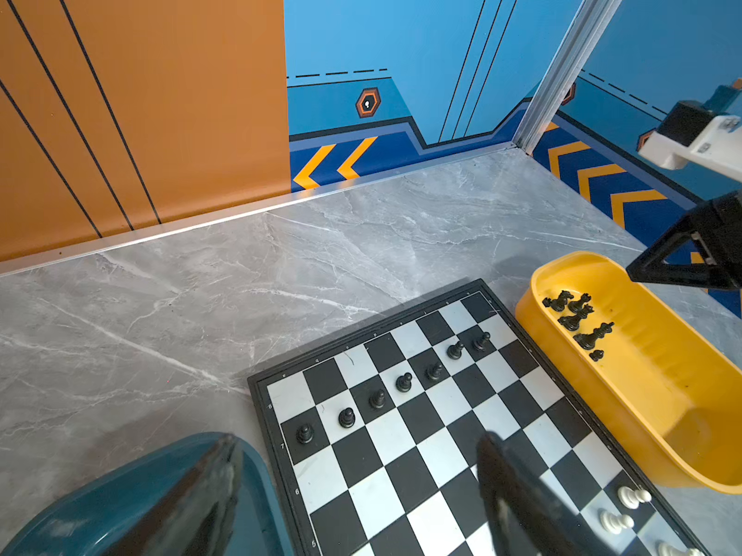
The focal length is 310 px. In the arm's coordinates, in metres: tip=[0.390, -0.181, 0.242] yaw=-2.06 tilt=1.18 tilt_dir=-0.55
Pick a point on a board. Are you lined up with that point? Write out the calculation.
Board: pixel (378, 487)
Where the gripper would land if lowered straight down: (320, 520)
Gap right in the image ~ 0.048 m
Gap up in the image ~ 0.021 m
Image right, in the arm's axes = (cos(yaw), sin(yaw)) = (cos(-2.06), sin(-2.06)) = (-0.470, -0.883)
Image up, in the arm's axes = (-sin(yaw), cos(yaw)) = (0.883, -0.470)
Move = gap right * image right + gap up * image up = 0.048 * (-0.470, -0.883) + 0.021 * (0.883, -0.470) = (-0.004, -0.052) m
Goal = tip + move = (0.390, -0.181) + (-0.004, -0.052) = (0.386, -0.233) m
Length of the move = sqrt((-0.004)**2 + (-0.052)**2) = 0.052 m
Lined up (within 0.02 m)? 0.052 >= 0.02, so no
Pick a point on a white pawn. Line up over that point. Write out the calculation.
White pawn: pixel (631, 496)
Where the gripper would land if lowered straight down: (320, 520)
Gap right in the image ~ 0.278 m
Gap up in the image ~ 0.013 m
Image right, in the arm's axes = (cos(yaw), sin(yaw)) = (cos(-2.06), sin(-2.06)) = (-0.470, -0.883)
Image up, in the arm's axes = (-sin(yaw), cos(yaw)) = (0.883, -0.470)
Move = gap right * image right + gap up * image up = 0.278 * (-0.470, -0.883) + 0.013 * (0.883, -0.470) = (-0.119, -0.252) m
Goal = tip + move = (0.390, -0.181) + (-0.119, -0.252) = (0.271, -0.433) m
Length of the move = sqrt((-0.119)**2 + (-0.252)**2) = 0.279 m
Already lined up (within 0.02 m)? 0.279 >= 0.02, so no
